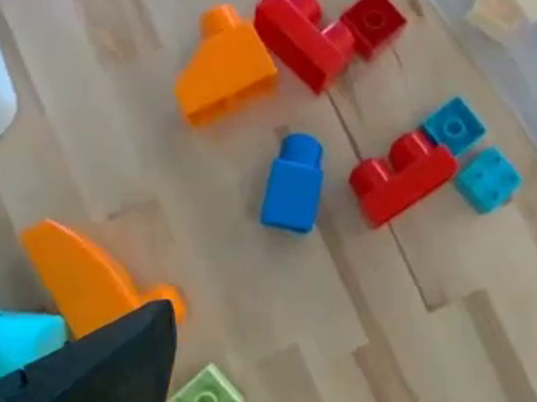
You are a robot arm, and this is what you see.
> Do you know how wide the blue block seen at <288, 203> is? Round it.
Approximately 0.03m.
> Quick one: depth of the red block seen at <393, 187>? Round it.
Approximately 0.32m.
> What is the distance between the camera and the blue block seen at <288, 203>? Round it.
Approximately 0.32m.
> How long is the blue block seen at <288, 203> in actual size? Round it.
Approximately 0.06m.
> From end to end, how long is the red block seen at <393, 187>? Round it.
Approximately 0.06m.
